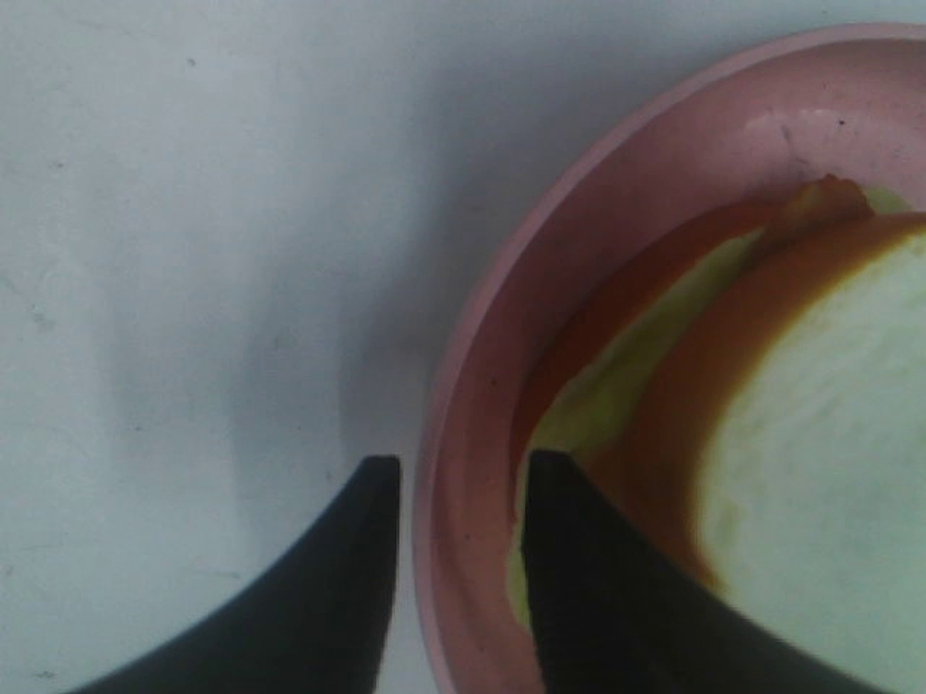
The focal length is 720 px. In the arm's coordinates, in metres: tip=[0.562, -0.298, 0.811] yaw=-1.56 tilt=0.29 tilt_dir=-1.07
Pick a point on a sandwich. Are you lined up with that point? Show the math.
Sandwich: at (810, 435)
Going straight down, the gripper lands at: (427, 447)
Gap right in the picture ≈ 0.070 m
Gap up in the picture ≈ 0.005 m
Picture right, in the arm's axes = (cos(yaw), sin(yaw)) = (cos(-1.56), sin(-1.56)) = (0.011, -1.000)
Picture up, in the arm's axes = (-sin(yaw), cos(yaw)) = (1.000, 0.011)
Move = gap right * picture right + gap up * picture up = 0.070 * (0.011, -1.000) + 0.005 * (1.000, 0.011) = (0.006, -0.070) m
New position = tip + move = (0.562, -0.298) + (0.006, -0.070) = (0.568, -0.368) m
Length of the move = sqrt(0.006^2 + (-0.070)^2) = 0.070 m
Lined up (within 0.02 m)? 0.070 >= 0.02, so no
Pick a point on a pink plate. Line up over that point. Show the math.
Pink plate: at (478, 435)
Going straight down, the gripper lands at: (427, 447)
Gap right in the picture ≈ 0.015 m
Gap up in the picture ≈ -0.004 m
Picture right, in the arm's axes = (cos(yaw), sin(yaw)) = (cos(-1.56), sin(-1.56)) = (0.011, -1.000)
Picture up, in the arm's axes = (-sin(yaw), cos(yaw)) = (1.000, 0.011)
Move = gap right * picture right + gap up * picture up = 0.015 * (0.011, -1.000) + (-0.004) * (1.000, 0.011) = (-0.004, -0.015) m
New position = tip + move = (0.562, -0.298) + (-0.004, -0.015) = (0.558, -0.313) m
Length of the move = sqrt((-0.004)^2 + (-0.015)^2) = 0.016 m
Lined up already (within 0.02 m)? 0.016 < 0.02, so yes
